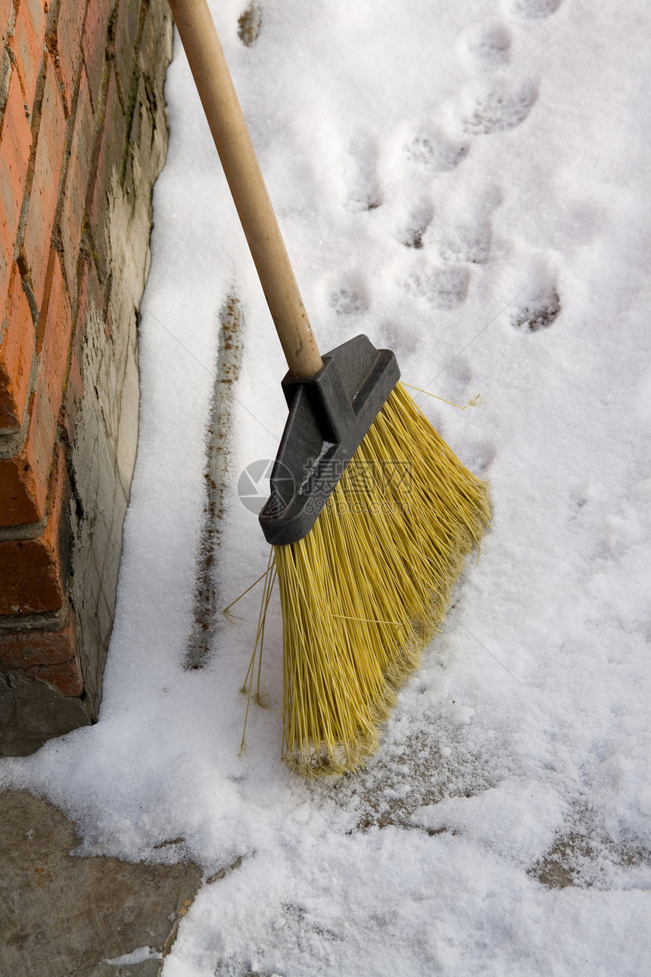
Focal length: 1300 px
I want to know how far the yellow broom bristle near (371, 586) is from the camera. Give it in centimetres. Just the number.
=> 98.8
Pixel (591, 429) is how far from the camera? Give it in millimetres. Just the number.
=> 1097
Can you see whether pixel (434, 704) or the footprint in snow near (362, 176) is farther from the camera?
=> footprint in snow near (362, 176)
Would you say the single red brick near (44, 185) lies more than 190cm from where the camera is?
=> No.
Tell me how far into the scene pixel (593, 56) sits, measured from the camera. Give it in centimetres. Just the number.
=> 126.6
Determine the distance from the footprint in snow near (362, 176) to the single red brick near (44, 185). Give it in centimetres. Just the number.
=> 44.3
